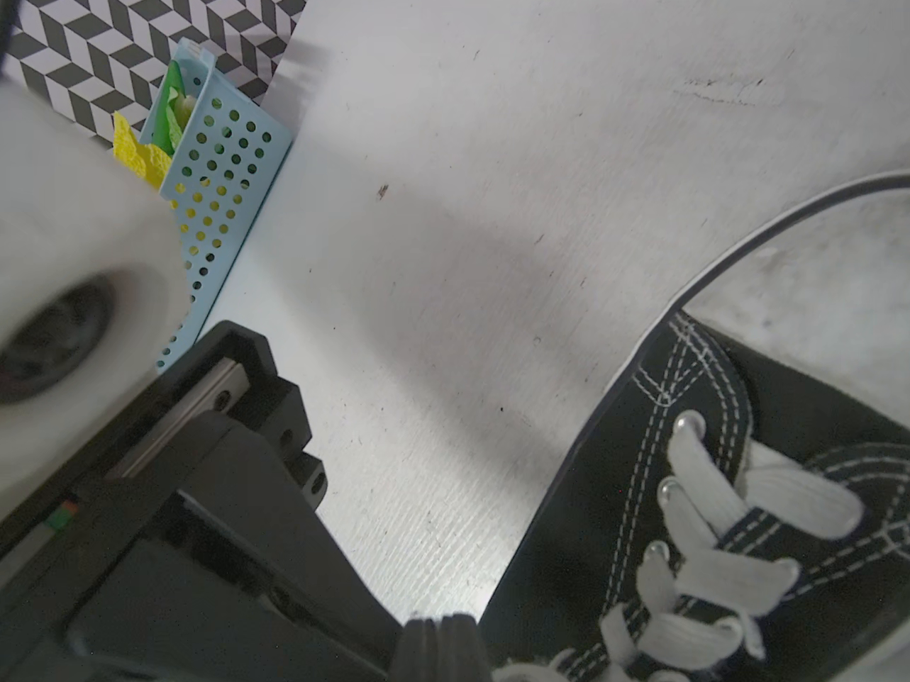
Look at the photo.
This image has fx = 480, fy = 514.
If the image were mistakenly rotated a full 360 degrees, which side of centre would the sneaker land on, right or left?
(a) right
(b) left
a
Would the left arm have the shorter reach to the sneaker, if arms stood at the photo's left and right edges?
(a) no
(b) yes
a
